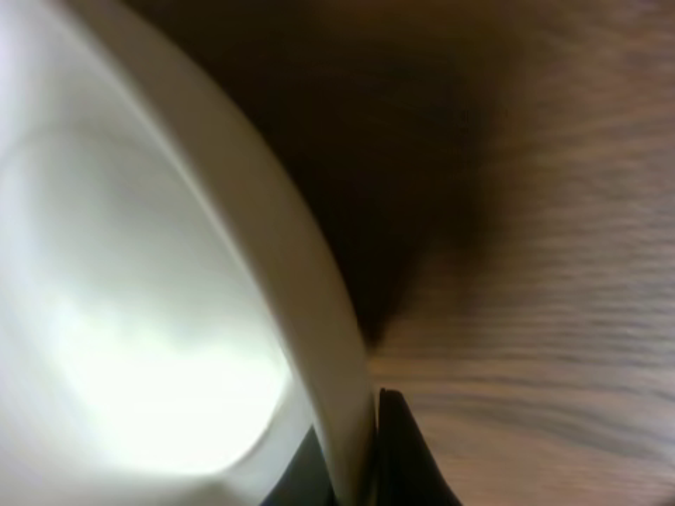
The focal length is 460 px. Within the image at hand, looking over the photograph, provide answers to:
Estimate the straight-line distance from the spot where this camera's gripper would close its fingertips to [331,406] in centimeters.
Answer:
2.7

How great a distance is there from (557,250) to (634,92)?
30 millimetres

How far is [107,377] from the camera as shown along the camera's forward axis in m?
0.139

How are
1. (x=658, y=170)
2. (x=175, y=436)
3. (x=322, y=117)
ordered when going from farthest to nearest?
(x=175, y=436), (x=322, y=117), (x=658, y=170)

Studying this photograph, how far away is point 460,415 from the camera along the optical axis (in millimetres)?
108

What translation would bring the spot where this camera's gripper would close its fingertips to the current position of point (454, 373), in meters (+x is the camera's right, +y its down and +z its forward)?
(0.024, -0.007, 0.010)

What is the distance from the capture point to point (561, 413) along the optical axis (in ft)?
0.321

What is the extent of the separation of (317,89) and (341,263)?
0.127 feet

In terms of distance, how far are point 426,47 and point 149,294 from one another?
9.1cm

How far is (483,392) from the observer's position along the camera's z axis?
0.104 m

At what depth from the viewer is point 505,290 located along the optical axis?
0.094m

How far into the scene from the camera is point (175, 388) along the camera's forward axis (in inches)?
5.13

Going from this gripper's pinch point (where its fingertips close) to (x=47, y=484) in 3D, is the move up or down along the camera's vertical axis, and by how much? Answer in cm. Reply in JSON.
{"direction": "down", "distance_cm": 4.1}

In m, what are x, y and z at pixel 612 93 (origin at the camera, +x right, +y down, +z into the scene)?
(0.047, -0.027, 0.075)

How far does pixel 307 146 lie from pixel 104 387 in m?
0.099

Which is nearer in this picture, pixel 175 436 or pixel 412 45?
pixel 412 45

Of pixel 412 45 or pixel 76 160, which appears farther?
pixel 76 160

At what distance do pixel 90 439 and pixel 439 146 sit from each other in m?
0.141

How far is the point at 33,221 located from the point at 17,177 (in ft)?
0.040

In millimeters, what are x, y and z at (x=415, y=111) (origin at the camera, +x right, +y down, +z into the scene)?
(15, -28, 89)

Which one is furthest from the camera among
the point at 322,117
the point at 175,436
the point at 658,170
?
the point at 175,436

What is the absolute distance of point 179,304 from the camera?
0.119 meters

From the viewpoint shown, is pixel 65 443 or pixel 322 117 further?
pixel 65 443

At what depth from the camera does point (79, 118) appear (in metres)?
0.110

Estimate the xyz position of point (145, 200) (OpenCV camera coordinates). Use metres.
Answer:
(-0.046, -0.013, 0.112)

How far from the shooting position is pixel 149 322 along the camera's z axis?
4.93 inches

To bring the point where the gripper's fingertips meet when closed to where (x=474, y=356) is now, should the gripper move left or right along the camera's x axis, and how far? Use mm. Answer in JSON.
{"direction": "right", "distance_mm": 28}
